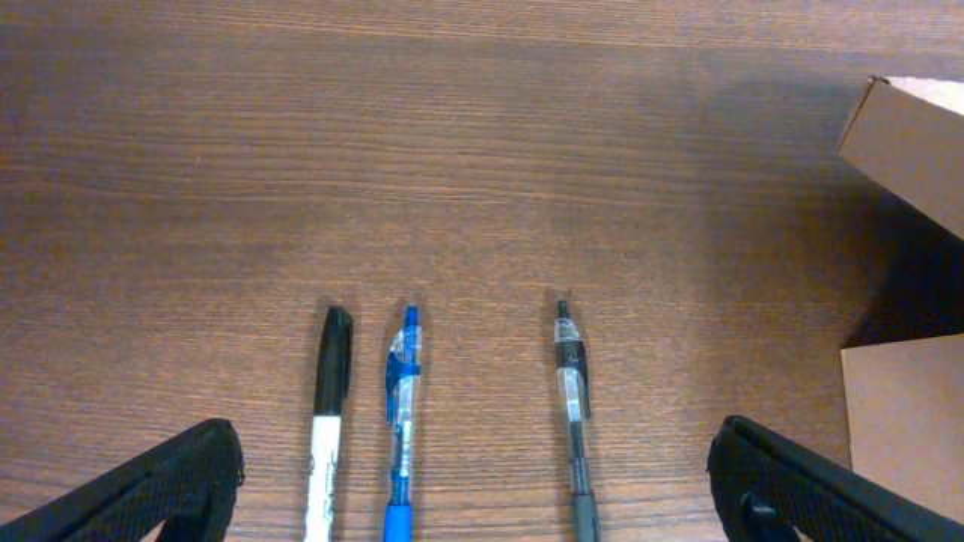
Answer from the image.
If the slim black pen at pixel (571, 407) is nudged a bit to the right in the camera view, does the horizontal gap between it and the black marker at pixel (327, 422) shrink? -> No.
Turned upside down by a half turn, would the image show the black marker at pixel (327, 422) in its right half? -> Yes.
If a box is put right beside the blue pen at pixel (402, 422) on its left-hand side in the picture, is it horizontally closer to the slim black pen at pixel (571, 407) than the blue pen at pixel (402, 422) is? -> No.
